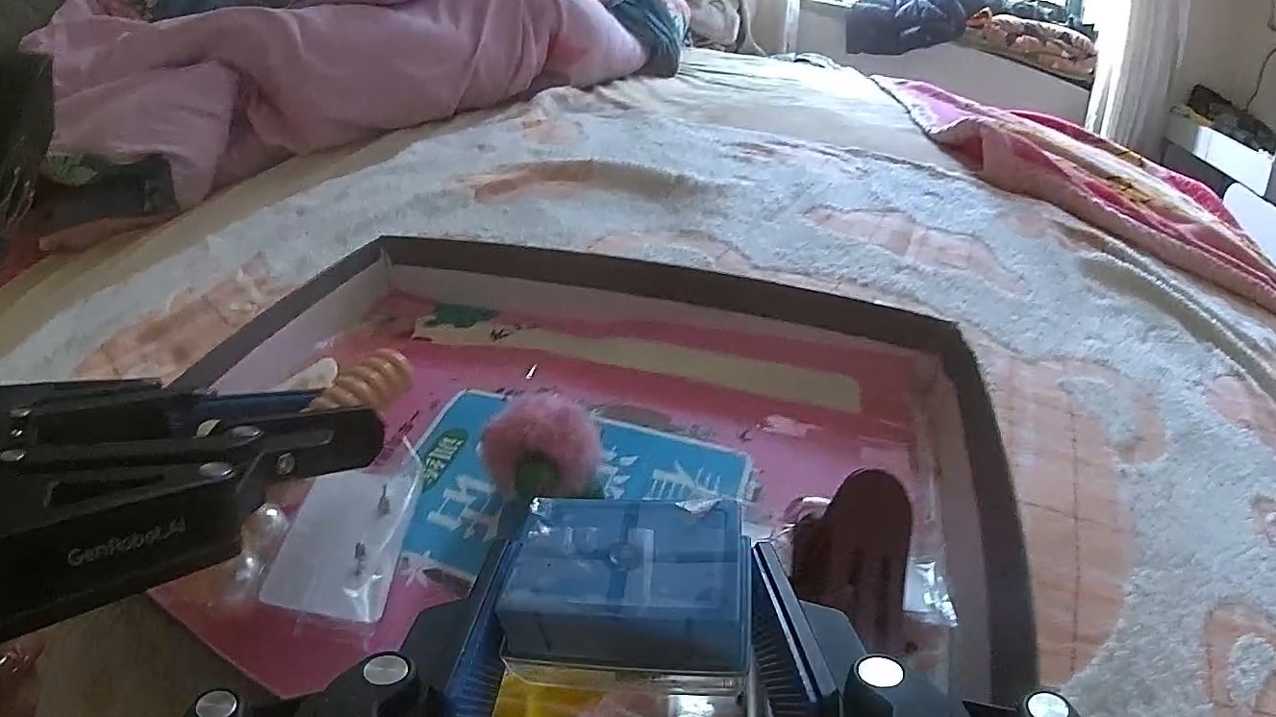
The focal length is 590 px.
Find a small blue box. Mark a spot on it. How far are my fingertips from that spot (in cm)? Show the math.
Where the fingertips would meet: pixel (635, 575), depth: about 12.9 cm
Small blue box: pixel (613, 584), depth: about 9.5 cm
Ahead = object depth - fingertip depth = 9.5 - 12.9 = -3.4 cm
Right of the fingertips: about -0.4 cm
Down from the fingertips: about -0.8 cm
Total distance = sqrt(ahead^2 + right^2 + down^2) = sqrt((-3.4)^2 + (-0.4)^2 + (-0.8)^2) = 3.5 cm
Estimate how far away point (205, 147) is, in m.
0.484
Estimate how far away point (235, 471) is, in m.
0.100
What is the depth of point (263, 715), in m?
0.067
